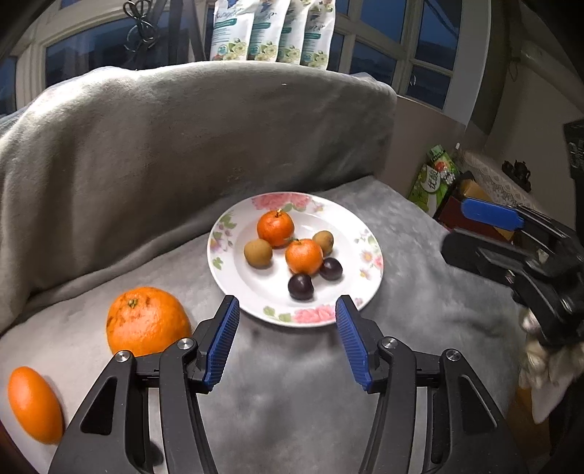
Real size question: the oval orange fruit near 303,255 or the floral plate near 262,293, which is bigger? the floral plate
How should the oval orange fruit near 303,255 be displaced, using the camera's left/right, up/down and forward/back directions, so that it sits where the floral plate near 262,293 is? left by 3.7 cm, down by 3.4 cm, back by 1.0 cm
